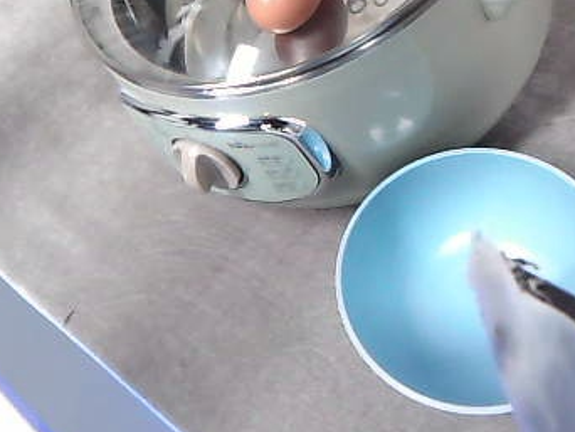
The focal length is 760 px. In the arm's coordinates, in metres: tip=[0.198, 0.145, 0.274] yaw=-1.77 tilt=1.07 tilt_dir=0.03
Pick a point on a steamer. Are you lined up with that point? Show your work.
Steamer: pixel (436, 88)
Spot straight below the gripper: below the picture
Offset right in the picture ≈ 0.035 m
Offset up in the picture ≈ 0.165 m
Picture right, in the arm's axes = (cos(yaw), sin(yaw)) = (cos(-1.77), sin(-1.77)) = (-0.198, -0.980)
Picture up, in the arm's axes = (-sin(yaw), cos(yaw)) = (0.980, -0.198)
Move = offset right · picture right + offset up · picture up = 0.035 · (-0.198, -0.980) + 0.165 · (0.980, -0.198) = (0.155, -0.067) m
Target = tip + move = (0.198, 0.145) + (0.155, -0.067) = (0.353, 0.078) m
Distance to move = √(0.155² + (-0.067)²) = 0.169 m
Lined up (within 0.02 m)? 0.169 ≥ 0.02, so no
